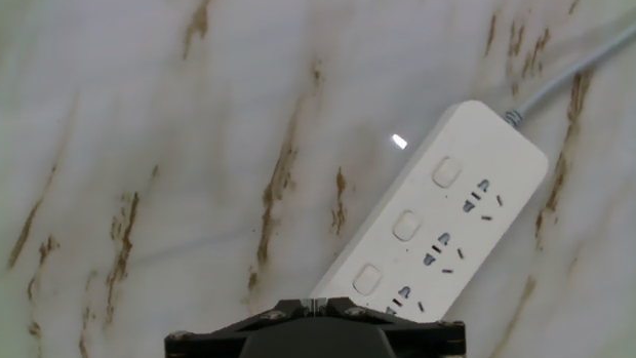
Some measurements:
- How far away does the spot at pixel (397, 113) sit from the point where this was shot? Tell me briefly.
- Maybe 31.9 centimeters.
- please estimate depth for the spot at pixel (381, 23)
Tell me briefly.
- Around 31.6 centimeters.
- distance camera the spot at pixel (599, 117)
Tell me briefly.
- Depth: 33.5 centimeters.
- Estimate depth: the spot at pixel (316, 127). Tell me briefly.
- The depth is 31.4 centimeters.
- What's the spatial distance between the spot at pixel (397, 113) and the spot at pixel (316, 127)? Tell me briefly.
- Best guess: 5.7 centimeters.
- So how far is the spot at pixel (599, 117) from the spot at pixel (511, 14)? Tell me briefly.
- That's roughly 9.8 centimeters.
